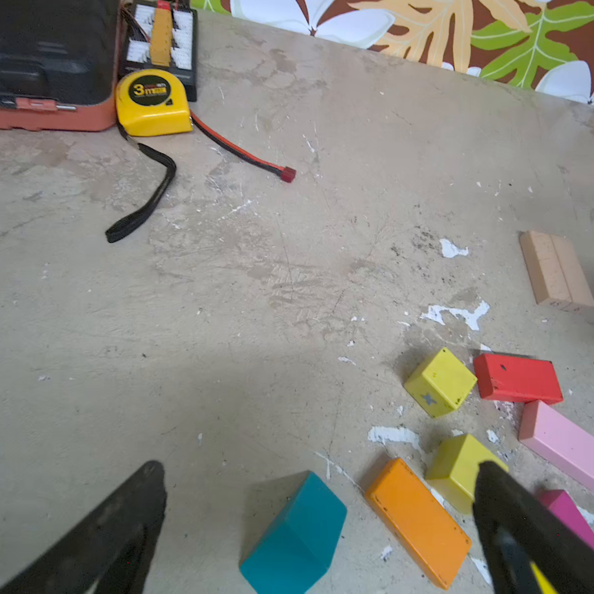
the yellow tape measure at x=152, y=95 left/right of gripper: left
end effector line-up move for the orange wooden brick at x=429, y=533: 0.062 m to the right; 0.108 m down
the pink wooden brick at x=551, y=434 distance (gripper tips): 0.219 m
sideways move to the red wooden brick at x=512, y=378: 0.145 m to the right
fingertip approach offset of the orange wooden brick at x=429, y=533: 0.048 m
